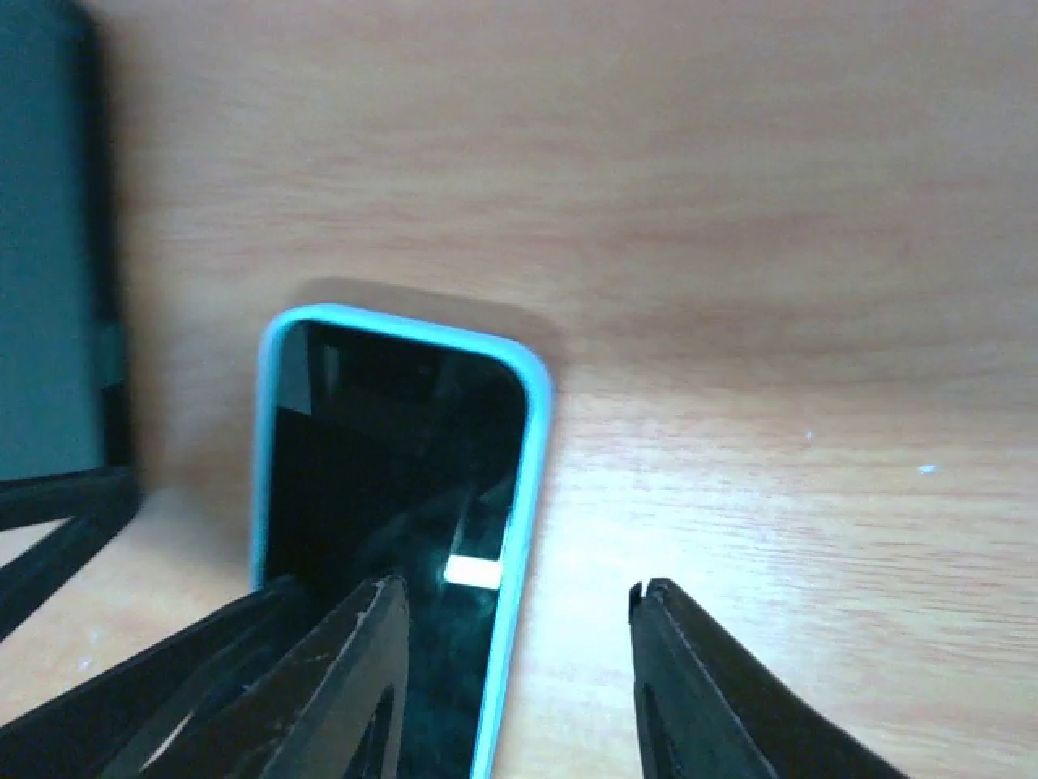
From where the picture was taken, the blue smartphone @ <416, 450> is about 15.9 centimetres away.
